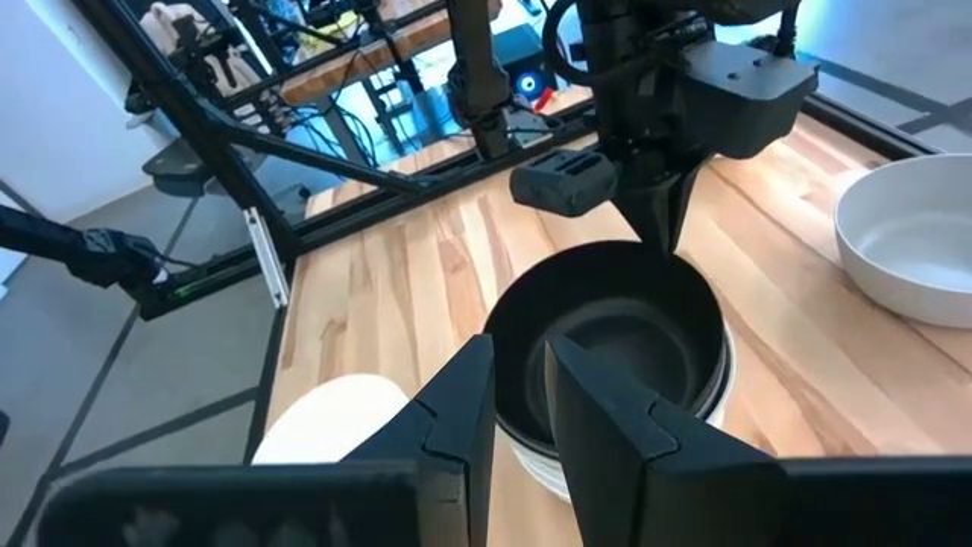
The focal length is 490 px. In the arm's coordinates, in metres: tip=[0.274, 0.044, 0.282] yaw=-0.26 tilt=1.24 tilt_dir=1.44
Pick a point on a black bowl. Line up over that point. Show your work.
Black bowl: pixel (612, 295)
Where the gripper would land: below the picture
Offset right in the picture ≈ 0.020 m
Offset up in the picture ≈ 0.209 m
Picture right, in the arm's axes = (cos(yaw), sin(yaw)) = (cos(-0.26), sin(-0.26)) = (0.966, -0.257)
Picture up, in the arm's axes = (-sin(yaw), cos(yaw)) = (0.257, 0.966)
Move = offset right × picture right + offset up × picture up = 0.020 × (0.966, -0.257) + 0.209 × (0.257, 0.966) = (0.073, 0.197) m
New position = tip + move = (0.274, 0.044) + (0.073, 0.197) = (0.347, 0.241) m
Distance to move = √(0.073² + 0.197²) = 0.210 m
Lined up already (within 0.02 m)? 0.210 ≥ 0.02, so no
